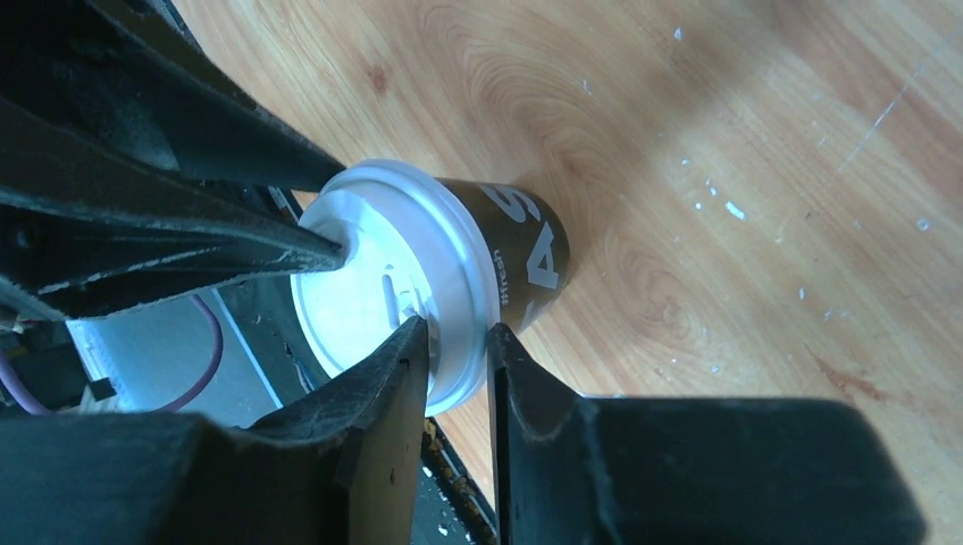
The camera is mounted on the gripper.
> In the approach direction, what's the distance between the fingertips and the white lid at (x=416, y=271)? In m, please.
0.008
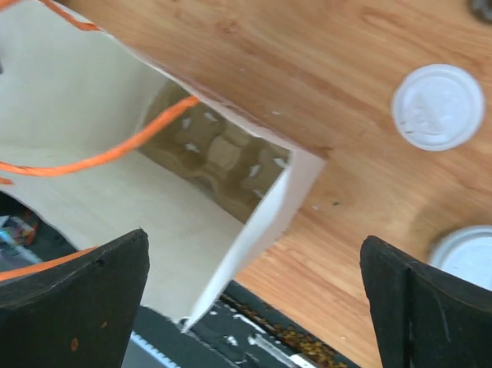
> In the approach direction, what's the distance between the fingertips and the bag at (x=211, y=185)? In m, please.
0.194
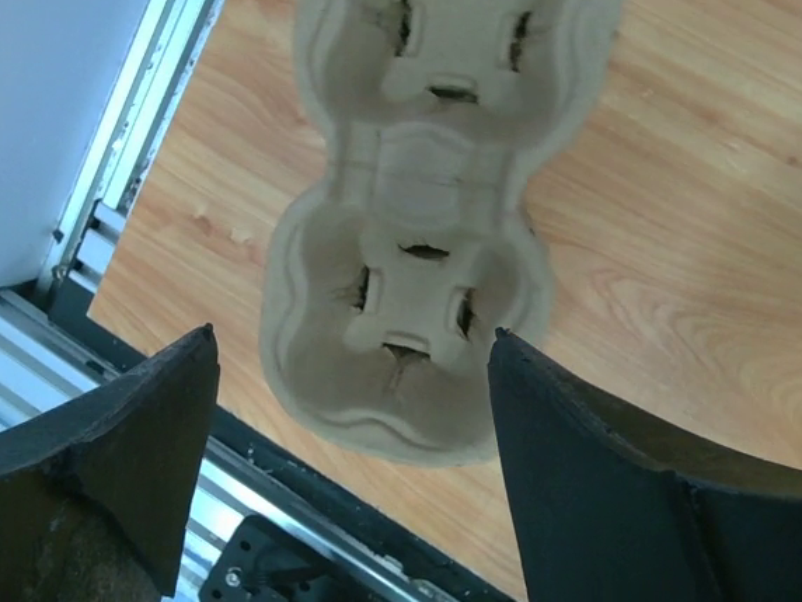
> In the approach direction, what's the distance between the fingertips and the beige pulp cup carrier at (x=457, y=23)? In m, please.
0.145
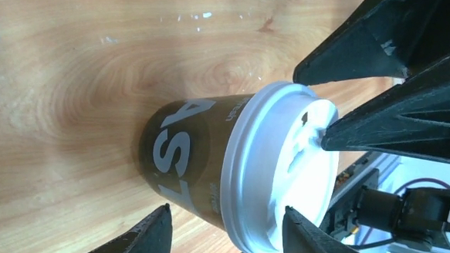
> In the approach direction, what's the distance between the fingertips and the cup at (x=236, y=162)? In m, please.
0.011
